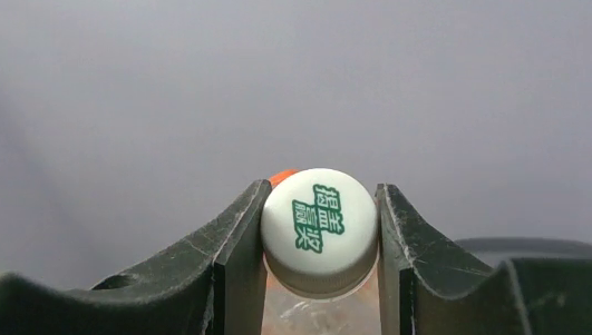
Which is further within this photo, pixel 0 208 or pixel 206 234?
pixel 0 208

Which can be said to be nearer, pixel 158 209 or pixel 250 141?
pixel 250 141

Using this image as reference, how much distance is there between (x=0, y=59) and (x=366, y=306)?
2.684 ft

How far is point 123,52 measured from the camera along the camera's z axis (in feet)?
2.390

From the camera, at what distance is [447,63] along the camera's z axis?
0.571m

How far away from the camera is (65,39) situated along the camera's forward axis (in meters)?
0.752

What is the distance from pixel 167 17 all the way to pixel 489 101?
0.445 metres

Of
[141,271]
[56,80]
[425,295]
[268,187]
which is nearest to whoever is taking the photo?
[425,295]

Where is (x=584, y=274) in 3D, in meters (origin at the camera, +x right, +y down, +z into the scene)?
(0.020, 0.007, 0.032)

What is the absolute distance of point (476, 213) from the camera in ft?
2.184

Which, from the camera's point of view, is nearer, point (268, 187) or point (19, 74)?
point (268, 187)

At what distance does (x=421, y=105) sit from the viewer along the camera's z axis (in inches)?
24.04

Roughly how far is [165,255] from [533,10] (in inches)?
21.18

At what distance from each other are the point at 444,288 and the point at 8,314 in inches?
2.01

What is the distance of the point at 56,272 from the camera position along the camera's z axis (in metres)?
0.946

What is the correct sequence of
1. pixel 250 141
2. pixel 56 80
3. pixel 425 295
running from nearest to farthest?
pixel 425 295, pixel 250 141, pixel 56 80

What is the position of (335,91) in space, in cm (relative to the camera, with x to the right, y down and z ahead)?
(5.3, -10.2, 64.4)

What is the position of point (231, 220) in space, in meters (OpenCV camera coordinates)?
(-0.014, 0.012, 0.112)

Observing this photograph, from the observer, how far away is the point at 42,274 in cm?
92.2

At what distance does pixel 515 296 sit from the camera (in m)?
0.036

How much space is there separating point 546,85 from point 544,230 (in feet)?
0.714

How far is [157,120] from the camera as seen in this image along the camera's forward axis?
77.5cm

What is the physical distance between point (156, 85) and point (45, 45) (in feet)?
0.632
